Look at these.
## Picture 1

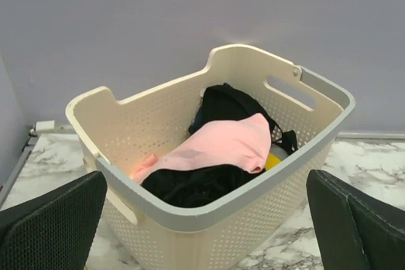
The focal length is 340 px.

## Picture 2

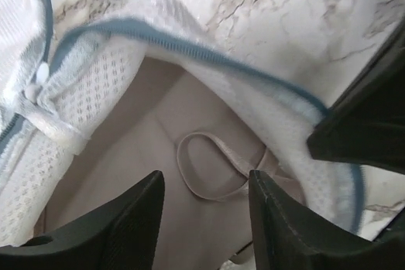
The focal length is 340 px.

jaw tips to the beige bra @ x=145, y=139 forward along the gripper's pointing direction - 6.0 centimetres
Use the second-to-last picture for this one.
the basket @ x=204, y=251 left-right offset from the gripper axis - left 1.2 centimetres
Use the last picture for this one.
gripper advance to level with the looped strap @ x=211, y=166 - 4.7 centimetres
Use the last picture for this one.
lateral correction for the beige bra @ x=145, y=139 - left 4.3 centimetres
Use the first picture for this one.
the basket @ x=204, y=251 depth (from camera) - 38.3 centimetres
